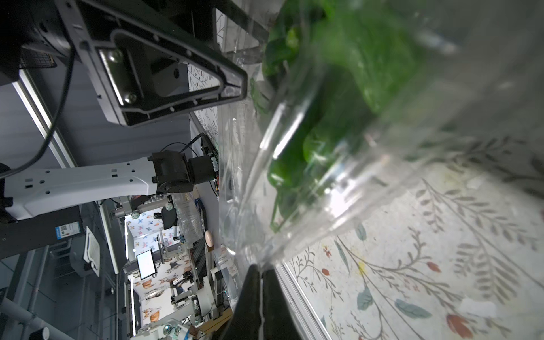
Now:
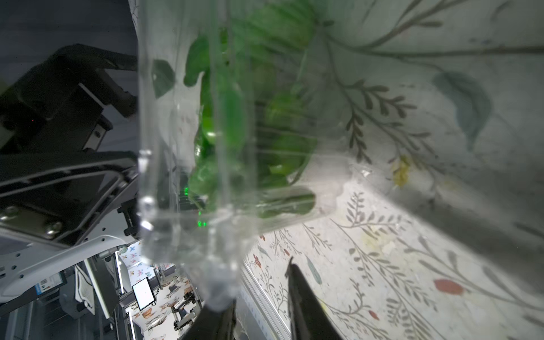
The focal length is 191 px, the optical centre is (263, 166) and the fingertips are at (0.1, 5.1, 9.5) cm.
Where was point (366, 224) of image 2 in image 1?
[451, 157]
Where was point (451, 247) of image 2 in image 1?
out of view
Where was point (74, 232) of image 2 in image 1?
[141, 113]
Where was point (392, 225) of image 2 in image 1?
[491, 151]
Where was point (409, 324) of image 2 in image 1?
[486, 271]
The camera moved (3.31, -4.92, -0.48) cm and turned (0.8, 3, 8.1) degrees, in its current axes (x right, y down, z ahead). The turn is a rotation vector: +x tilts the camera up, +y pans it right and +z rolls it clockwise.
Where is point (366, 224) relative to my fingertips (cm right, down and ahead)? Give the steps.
Match in image 1: (451, 157)
Lens distortion: small
Without the rotation = (451, 157) rotated by (-0.8, -3, -8.1) degrees = (429, 136)
Parallax in y = 136 - 224 = -88 px
Pixels from centre = 136 - 166 = -30 px
Depth = (focal length · move down - pixels from centre · move ahead) / parallax = (191 · (-4.92) - (-30) · (-0.48)) / (-88) = (-939.72 - 14.4) / (-88) = -954.12 / (-88) = 10.8 cm
Right of the camera ≈ 5.8 cm
Down from the camera ≈ 3.0 cm
Offset = (right, down, depth) - fingertips = (5.8, 3.0, 10.8) - (0.1, 5.1, 9.5) = (5.7, -2.1, 1.3) cm
Between the fingers? no
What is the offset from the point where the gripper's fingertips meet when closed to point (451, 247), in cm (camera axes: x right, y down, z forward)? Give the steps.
Match in image 1: out of view, so can't triangulate
Estimated depth ≈ 8.2 cm
Right of the camera ≈ 8.2 cm
Down from the camera ≈ 3.3 cm
Offset = (right, down, depth) - fingertips = (8.2, 3.3, 8.2) - (0.1, 5.1, 9.5) = (8.1, -1.8, -1.3) cm
Between the fingers? no
